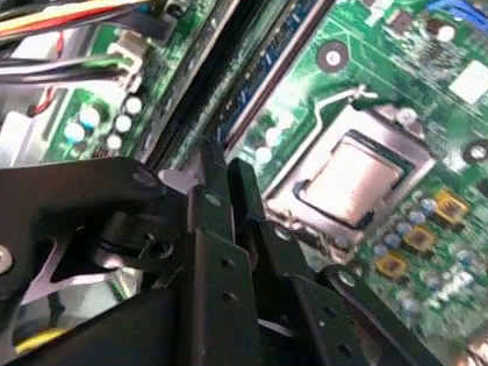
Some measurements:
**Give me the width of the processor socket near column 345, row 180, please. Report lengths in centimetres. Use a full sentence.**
Side to side, the width of the processor socket near column 345, row 180 is about 5.9 centimetres.

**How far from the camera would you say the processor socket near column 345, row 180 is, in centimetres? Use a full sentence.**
From the lens, the processor socket near column 345, row 180 is about 19.3 centimetres away.

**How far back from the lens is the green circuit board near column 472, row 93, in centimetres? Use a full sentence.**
Measured from the camera, the green circuit board near column 472, row 93 is 17.6 centimetres away.

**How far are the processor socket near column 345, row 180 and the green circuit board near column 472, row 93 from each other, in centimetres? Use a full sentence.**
The vector from the processor socket near column 345, row 180 to the green circuit board near column 472, row 93 has a length of 5.7 centimetres.

